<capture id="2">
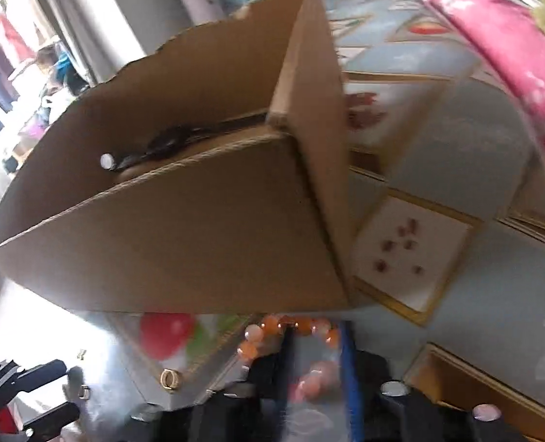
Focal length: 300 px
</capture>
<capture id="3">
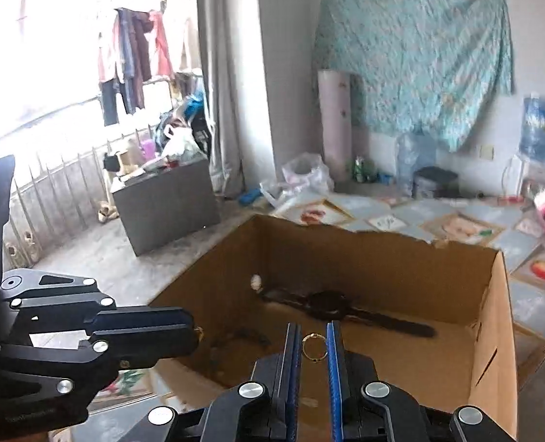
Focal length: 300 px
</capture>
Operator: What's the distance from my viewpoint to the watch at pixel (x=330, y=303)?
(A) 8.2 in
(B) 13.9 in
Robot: (B)
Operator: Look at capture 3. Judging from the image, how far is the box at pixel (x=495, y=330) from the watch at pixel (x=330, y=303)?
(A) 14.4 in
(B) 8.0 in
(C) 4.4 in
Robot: (B)
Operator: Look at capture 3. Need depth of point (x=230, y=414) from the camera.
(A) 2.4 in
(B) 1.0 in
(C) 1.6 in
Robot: (A)
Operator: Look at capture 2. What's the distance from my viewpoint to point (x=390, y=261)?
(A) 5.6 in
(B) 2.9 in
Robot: (A)
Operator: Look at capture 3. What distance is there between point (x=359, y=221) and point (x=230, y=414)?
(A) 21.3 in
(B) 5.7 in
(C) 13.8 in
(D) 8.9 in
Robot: (A)
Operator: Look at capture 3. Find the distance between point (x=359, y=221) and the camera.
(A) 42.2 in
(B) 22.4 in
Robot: (B)
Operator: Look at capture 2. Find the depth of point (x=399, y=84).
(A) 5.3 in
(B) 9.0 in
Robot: (B)
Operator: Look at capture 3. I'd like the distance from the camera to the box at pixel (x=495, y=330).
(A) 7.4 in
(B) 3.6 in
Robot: (A)
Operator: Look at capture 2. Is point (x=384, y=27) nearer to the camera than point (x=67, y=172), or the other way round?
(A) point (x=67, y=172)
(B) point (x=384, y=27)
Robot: (A)
